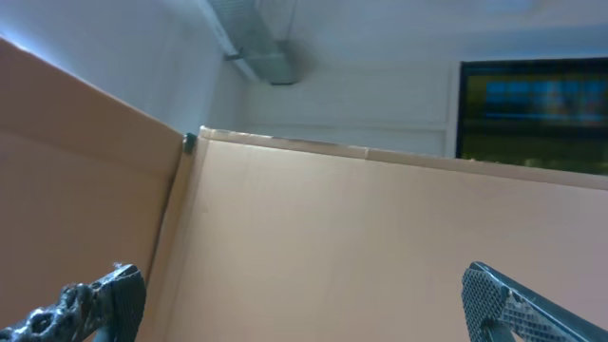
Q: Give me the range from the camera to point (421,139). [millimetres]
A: 2278
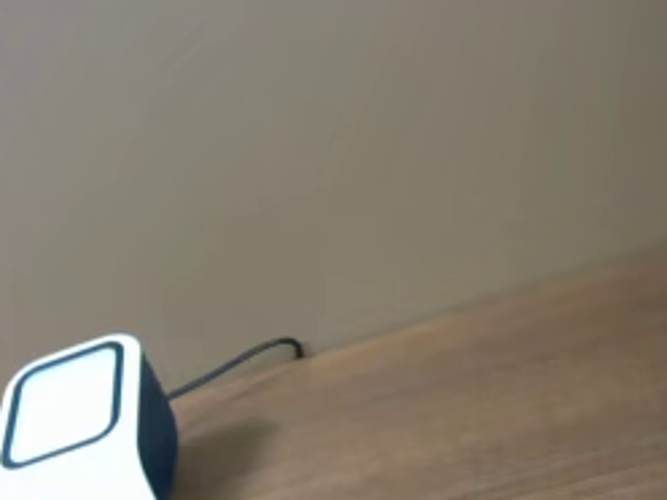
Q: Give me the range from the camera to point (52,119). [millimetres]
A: 603
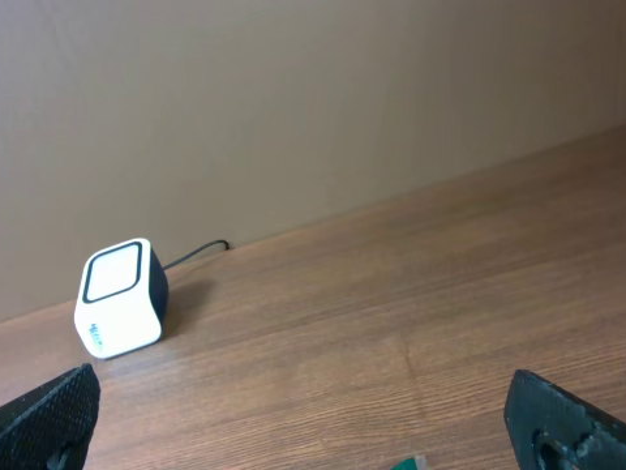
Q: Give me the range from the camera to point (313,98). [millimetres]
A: 556
